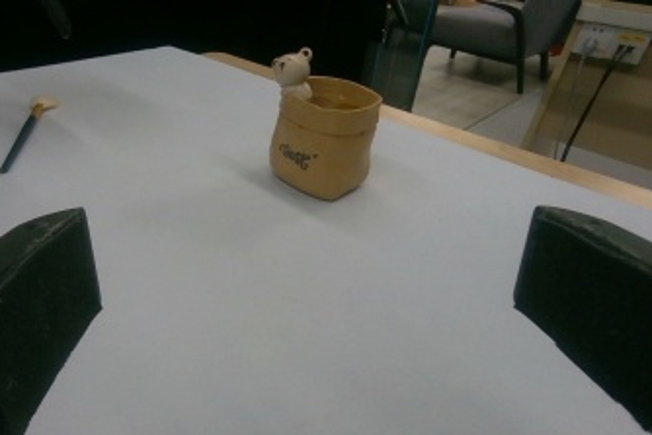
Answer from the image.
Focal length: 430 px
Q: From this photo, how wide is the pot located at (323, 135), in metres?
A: around 0.078 metres
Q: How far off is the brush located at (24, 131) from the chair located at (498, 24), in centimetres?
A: around 320.3 centimetres
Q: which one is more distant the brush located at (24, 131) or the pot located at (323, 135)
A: the brush
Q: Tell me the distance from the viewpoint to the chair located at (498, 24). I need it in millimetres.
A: around 2787 millimetres
